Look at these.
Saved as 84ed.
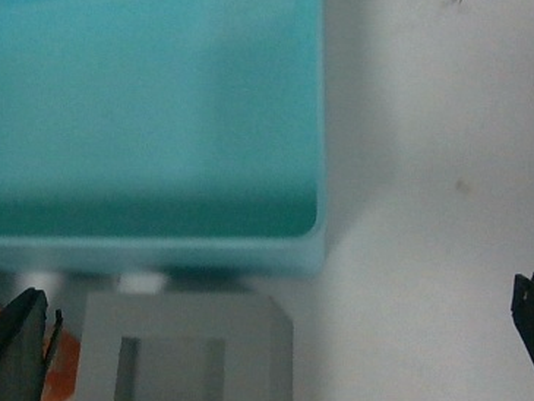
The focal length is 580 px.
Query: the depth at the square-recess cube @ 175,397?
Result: Approximately 26.9 cm.
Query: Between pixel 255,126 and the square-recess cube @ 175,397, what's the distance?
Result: Approximately 18.1 cm.
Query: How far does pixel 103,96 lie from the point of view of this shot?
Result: Approximately 40.9 cm.
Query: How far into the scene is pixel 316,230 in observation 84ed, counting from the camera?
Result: Approximately 24.8 cm.
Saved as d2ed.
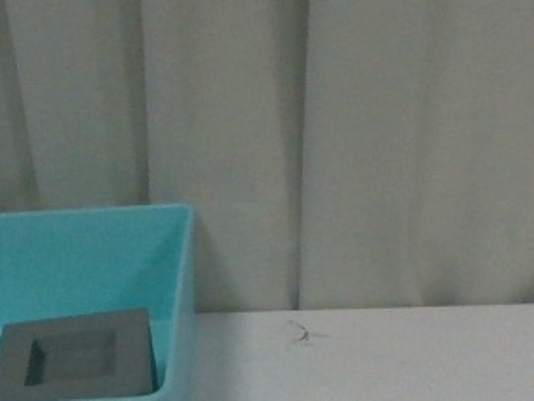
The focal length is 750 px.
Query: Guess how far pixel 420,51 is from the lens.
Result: Approximately 51.0 cm.
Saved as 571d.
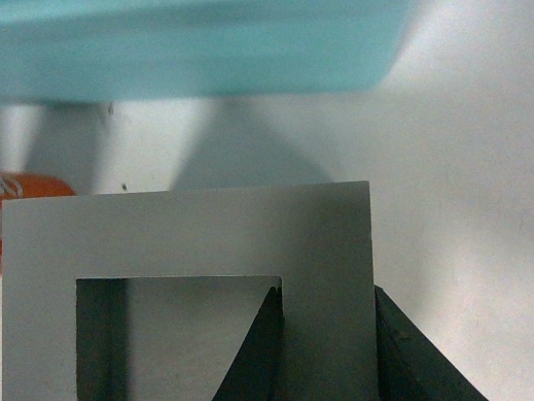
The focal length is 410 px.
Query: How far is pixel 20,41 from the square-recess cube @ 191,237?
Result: Approximately 6.7 cm.
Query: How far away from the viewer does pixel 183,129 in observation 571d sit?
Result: Approximately 19.0 cm.
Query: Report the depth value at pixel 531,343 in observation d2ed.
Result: Approximately 56.3 cm.
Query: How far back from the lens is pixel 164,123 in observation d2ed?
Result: Approximately 54.0 cm.
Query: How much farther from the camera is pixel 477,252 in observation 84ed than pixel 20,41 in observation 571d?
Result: 23.3 cm.
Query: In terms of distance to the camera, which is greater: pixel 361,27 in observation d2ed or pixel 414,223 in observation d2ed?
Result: Pixel 414,223 in observation d2ed.
